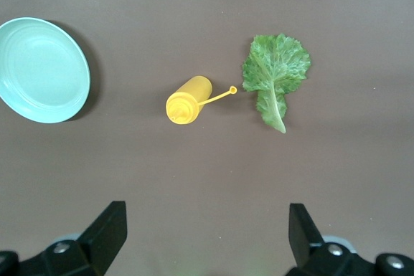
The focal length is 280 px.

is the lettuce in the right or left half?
right

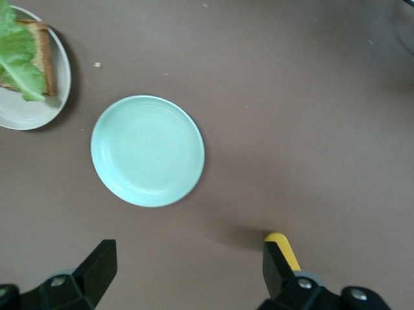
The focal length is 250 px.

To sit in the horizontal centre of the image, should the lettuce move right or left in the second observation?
right

